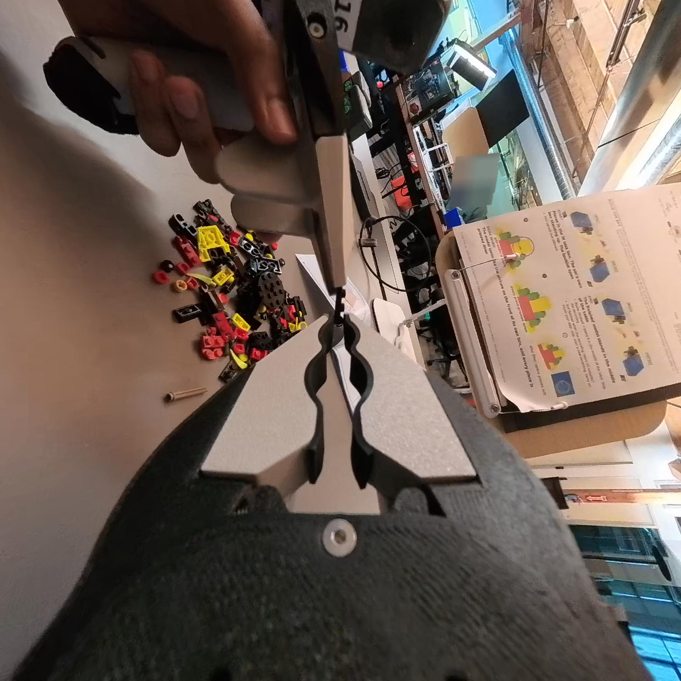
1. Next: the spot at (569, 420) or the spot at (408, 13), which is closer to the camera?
spot at (408, 13)
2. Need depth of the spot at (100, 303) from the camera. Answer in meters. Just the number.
0.153
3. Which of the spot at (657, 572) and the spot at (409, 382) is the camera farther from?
spot at (657, 572)
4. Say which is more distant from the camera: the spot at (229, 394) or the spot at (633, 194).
spot at (633, 194)
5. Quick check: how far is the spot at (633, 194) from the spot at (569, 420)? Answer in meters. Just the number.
0.349
